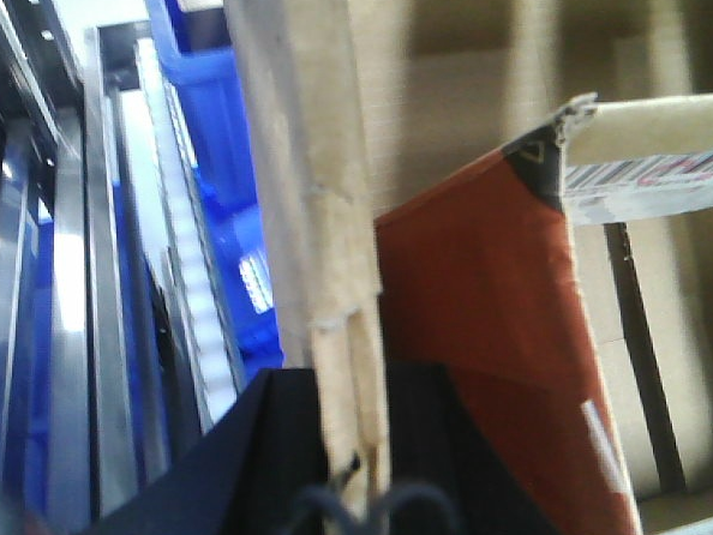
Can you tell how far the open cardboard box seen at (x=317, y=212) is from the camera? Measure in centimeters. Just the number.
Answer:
8.3
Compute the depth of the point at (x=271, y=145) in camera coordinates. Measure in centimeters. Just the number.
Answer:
12.1
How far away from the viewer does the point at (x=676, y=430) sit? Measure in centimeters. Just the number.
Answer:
30.3
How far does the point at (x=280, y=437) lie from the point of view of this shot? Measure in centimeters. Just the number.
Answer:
9.2
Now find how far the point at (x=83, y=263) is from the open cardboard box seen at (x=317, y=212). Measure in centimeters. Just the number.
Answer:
51.0
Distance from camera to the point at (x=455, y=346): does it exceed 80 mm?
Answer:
yes
